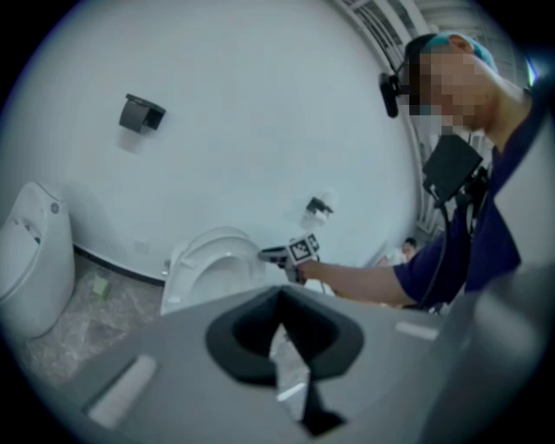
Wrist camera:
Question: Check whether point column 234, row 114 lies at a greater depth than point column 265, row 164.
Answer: no

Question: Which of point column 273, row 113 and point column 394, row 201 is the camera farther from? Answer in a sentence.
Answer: In terms of distance to the camera, between point column 273, row 113 and point column 394, row 201 the larger belongs to point column 394, row 201.

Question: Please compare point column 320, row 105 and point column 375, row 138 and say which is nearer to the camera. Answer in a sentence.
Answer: Comparing point column 320, row 105 with point column 375, row 138, the nearer to the camera is point column 320, row 105.

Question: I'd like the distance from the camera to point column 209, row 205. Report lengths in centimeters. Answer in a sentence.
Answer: The image puts point column 209, row 205 at a depth of 64.4 cm.

